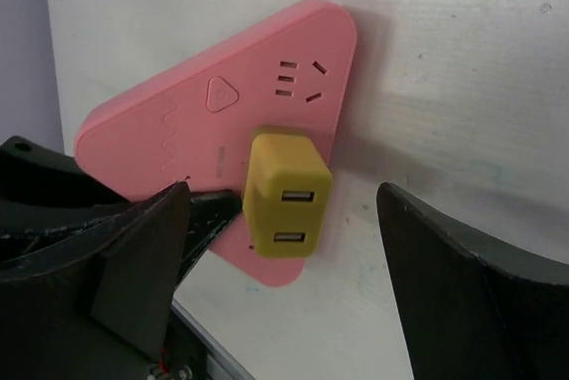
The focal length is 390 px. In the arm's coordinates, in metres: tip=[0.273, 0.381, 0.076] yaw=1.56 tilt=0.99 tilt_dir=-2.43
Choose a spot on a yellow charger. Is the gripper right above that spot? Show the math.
Yellow charger: pixel (288, 187)
Where the gripper would land: (282, 193)
Error right in the image ≈ 0.006 m
Error up in the image ≈ 0.005 m
Image right, in the arm's axes = (cos(yaw), sin(yaw)) = (cos(1.56), sin(1.56)) = (0.011, 1.000)
Image up, in the arm's axes = (-sin(yaw), cos(yaw)) = (-1.000, 0.011)
Move = error right × image right + error up × image up = 0.006 × (0.011, 1.000) + 0.005 × (-1.000, 0.011) = (-0.005, 0.006) m
Target = tip + move = (0.273, 0.381) + (-0.005, 0.006) = (0.268, 0.387) m
Distance to move = √((-0.005)² + 0.006²) = 0.008 m
Lined up (within 0.02 m)? 0.008 < 0.02, so yes
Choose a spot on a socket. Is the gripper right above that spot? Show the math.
Socket: pixel (182, 125)
Where the gripper would land: (282, 193)
Error right in the image ≈ -0.047 m
Error up in the image ≈ 0.023 m
Image right, in the arm's axes = (cos(yaw), sin(yaw)) = (cos(1.56), sin(1.56)) = (0.011, 1.000)
Image up, in the arm's axes = (-sin(yaw), cos(yaw)) = (-1.000, 0.011)
Move = error right × image right + error up × image up = -0.047 × (0.011, 1.000) + 0.023 × (-1.000, 0.011) = (-0.024, -0.047) m
Target = tip + move = (0.273, 0.381) + (-0.024, -0.047) = (0.249, 0.334) m
Distance to move = √((-0.024)² + (-0.047)²) = 0.053 m
Lined up (within 0.02 m)? 0.053 ≥ 0.02, so no
